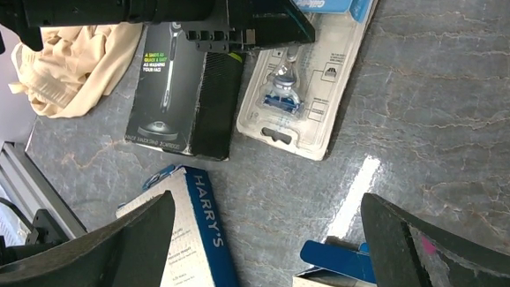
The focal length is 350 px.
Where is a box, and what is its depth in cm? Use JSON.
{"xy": [186, 96], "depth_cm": 31.5}
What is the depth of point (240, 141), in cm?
34.0
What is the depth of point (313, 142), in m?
0.29
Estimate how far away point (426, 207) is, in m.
0.24
